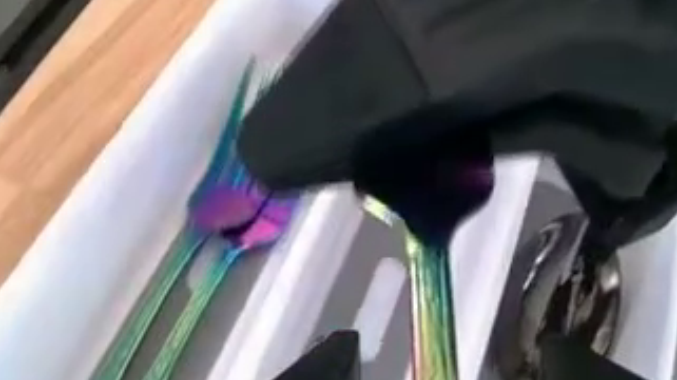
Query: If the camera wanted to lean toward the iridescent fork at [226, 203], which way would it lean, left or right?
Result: left
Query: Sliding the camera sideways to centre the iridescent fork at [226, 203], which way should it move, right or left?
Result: left
